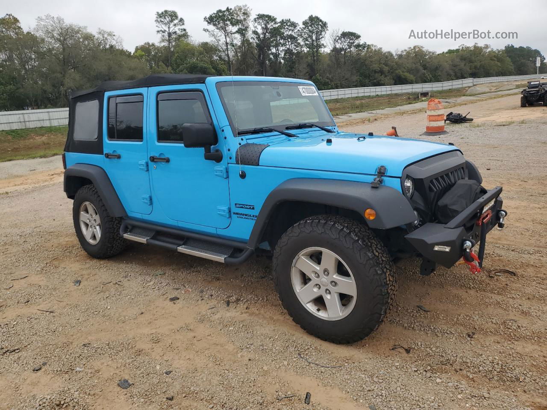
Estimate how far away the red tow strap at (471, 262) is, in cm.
293.0
